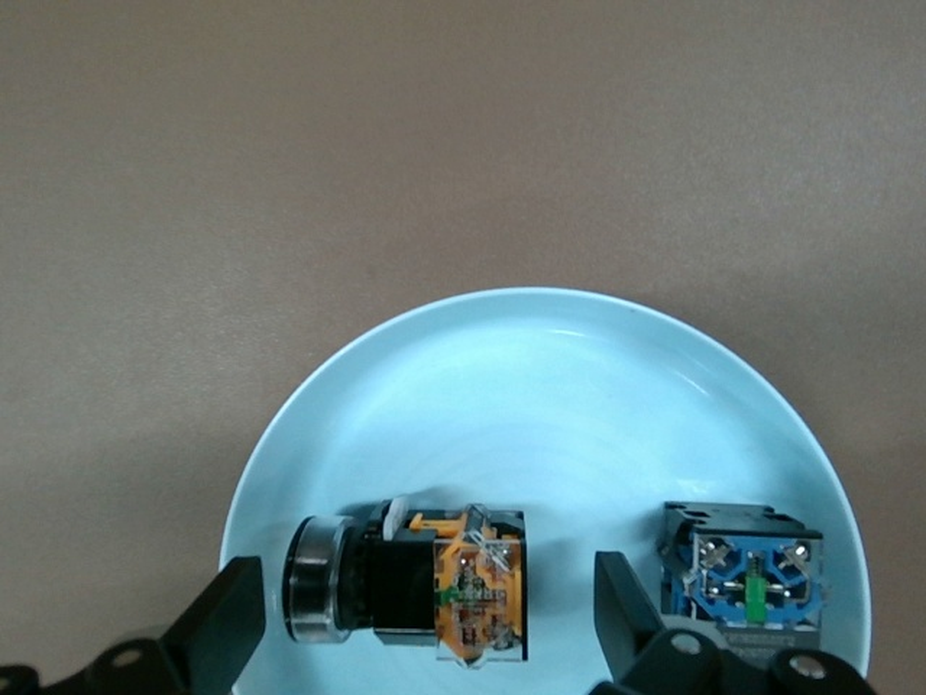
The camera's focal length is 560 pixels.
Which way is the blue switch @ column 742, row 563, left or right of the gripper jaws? right
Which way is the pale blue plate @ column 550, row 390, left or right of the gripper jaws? right
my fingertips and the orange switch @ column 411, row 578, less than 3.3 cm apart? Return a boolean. True
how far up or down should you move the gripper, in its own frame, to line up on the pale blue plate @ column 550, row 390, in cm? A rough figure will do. 5 up
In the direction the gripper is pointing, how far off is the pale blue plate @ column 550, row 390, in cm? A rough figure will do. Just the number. 1
